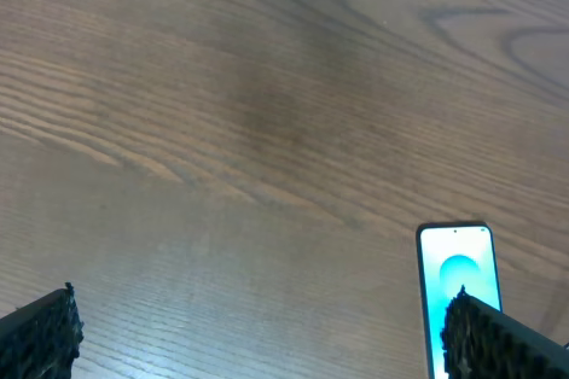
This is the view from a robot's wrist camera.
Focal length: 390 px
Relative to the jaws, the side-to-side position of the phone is 7.2 inches right.
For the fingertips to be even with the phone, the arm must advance 9.6 inches.
